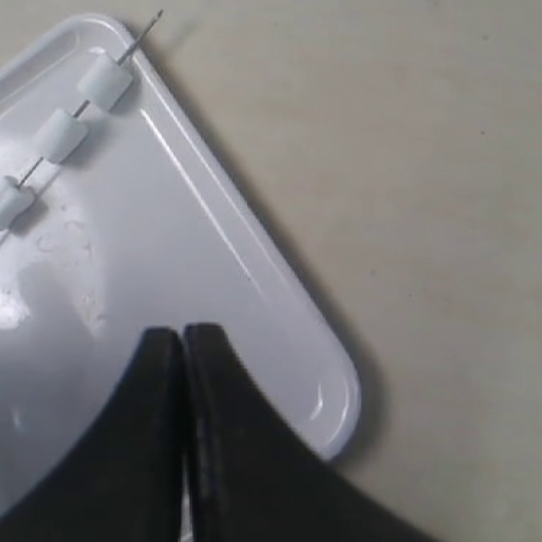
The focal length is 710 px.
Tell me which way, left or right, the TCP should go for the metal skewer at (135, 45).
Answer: left
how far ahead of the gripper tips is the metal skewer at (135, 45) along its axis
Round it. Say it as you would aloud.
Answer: twenty-seven centimetres
